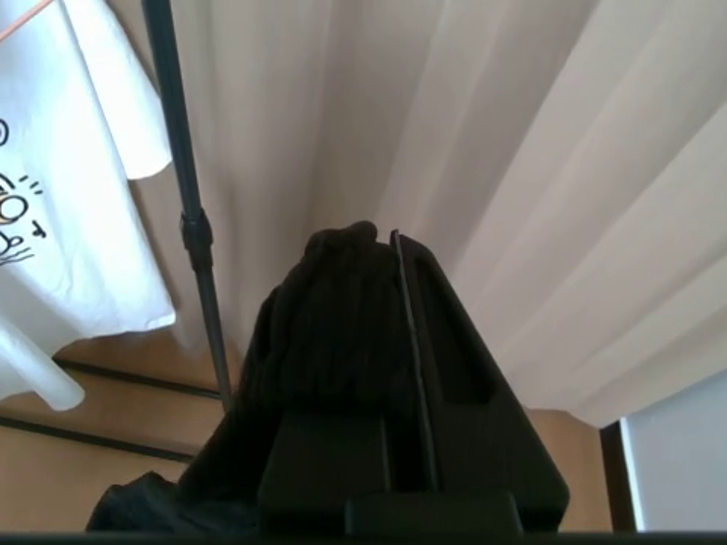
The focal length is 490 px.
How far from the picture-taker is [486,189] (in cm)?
69.4

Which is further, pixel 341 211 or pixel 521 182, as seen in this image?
pixel 341 211

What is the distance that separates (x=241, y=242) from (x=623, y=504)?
3.638ft

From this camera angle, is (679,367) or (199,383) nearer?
(679,367)

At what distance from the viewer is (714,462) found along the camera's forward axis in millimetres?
1009

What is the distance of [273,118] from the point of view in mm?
677

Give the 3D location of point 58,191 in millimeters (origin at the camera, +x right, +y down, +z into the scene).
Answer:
(-401, -107, 632)

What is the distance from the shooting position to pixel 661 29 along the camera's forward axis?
0.494 m

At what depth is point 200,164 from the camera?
0.733 meters

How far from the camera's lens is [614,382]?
1195 millimetres

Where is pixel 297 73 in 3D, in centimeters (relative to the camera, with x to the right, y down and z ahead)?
(-8.5, -25.8, 63.6)

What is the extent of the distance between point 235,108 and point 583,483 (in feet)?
4.077

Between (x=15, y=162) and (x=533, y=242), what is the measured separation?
0.726 metres

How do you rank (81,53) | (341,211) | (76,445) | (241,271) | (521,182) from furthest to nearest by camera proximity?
(76,445), (241,271), (341,211), (521,182), (81,53)

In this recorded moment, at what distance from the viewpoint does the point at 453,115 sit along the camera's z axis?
635 millimetres

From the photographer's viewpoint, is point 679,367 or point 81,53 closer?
point 81,53

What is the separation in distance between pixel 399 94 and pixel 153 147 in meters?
0.344

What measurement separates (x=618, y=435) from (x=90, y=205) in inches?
52.07

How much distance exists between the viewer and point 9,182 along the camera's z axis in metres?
0.582

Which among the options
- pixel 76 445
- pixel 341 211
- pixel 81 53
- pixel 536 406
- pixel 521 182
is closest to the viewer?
pixel 81 53

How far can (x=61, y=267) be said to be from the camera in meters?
0.740

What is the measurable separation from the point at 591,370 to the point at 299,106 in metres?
0.886

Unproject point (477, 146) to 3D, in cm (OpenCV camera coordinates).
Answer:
(15.2, -16.8, 66.3)
